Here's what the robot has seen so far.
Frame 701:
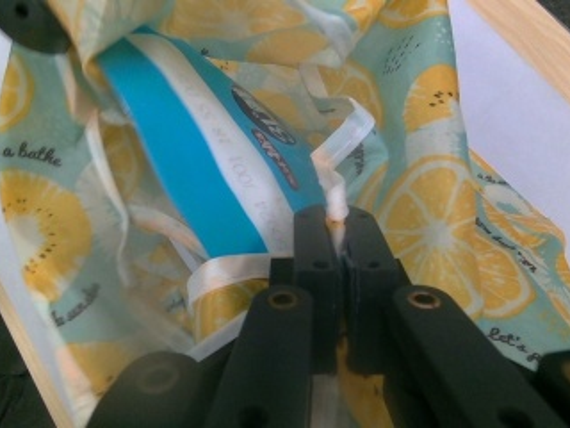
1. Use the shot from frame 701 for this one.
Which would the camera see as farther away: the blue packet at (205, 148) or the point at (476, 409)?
the blue packet at (205, 148)
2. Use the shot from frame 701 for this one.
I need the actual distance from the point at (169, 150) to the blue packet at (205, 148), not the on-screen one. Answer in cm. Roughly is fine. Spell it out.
one centimetre
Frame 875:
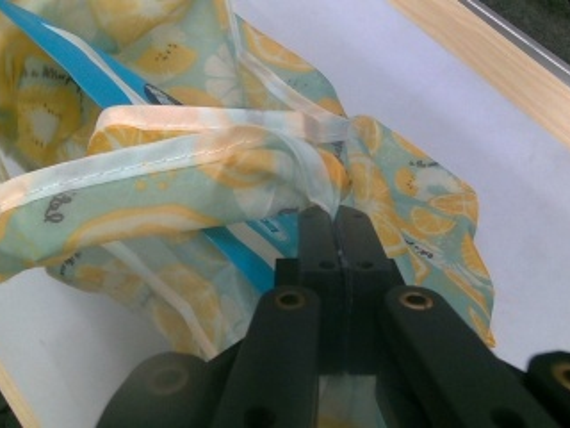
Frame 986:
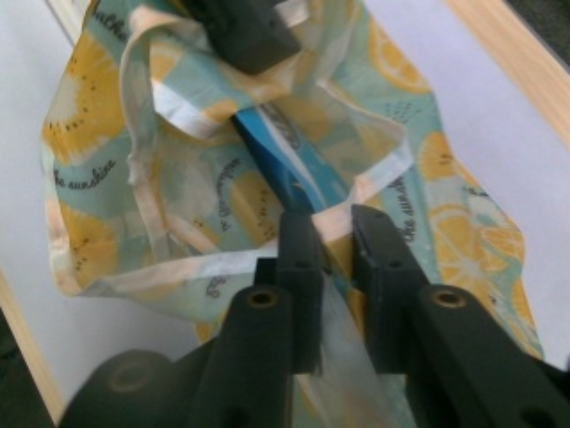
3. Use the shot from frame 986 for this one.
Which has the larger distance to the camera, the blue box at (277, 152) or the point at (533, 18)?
the point at (533, 18)
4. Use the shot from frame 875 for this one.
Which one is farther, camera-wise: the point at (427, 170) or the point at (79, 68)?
the point at (427, 170)
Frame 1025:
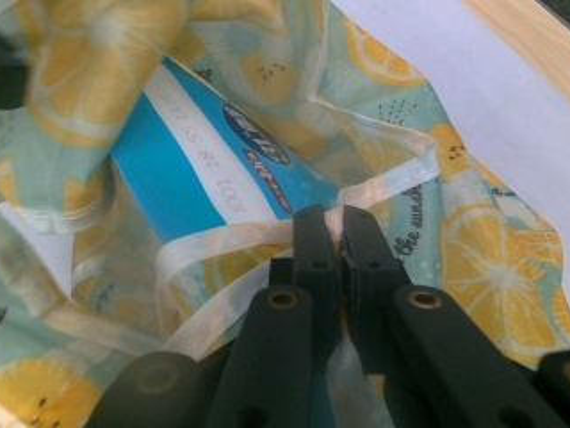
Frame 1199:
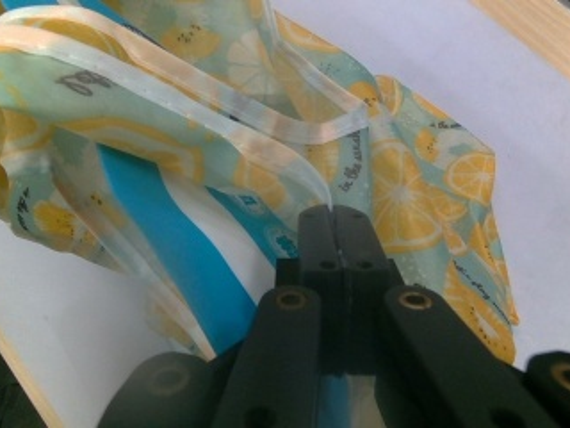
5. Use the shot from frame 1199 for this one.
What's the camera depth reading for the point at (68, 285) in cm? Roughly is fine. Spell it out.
thirty-four centimetres
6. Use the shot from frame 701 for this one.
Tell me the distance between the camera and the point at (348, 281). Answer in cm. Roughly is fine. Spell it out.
eight centimetres
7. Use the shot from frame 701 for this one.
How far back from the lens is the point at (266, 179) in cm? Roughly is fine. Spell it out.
eleven centimetres
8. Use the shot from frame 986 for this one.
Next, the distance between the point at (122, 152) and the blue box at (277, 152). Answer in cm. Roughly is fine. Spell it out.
five centimetres
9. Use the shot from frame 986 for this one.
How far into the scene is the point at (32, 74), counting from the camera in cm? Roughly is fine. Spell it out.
thirty-nine centimetres
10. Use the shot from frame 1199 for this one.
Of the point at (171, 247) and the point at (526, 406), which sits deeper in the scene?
the point at (171, 247)
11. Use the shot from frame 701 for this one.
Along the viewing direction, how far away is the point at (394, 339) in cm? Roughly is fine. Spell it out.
seven centimetres
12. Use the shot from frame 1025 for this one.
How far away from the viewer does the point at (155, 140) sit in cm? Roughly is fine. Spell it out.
twelve centimetres
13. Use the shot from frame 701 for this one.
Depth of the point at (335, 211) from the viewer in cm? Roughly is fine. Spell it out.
ten centimetres
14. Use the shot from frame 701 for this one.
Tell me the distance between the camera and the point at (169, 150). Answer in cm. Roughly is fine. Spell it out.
eleven centimetres
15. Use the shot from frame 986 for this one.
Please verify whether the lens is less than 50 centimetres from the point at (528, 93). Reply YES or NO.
YES
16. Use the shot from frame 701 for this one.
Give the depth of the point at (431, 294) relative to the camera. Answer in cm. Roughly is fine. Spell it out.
seven centimetres
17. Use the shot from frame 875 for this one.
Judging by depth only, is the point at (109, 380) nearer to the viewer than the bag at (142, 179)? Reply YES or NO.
NO
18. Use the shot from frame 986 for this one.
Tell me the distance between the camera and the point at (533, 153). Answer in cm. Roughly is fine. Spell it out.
thirty-six centimetres
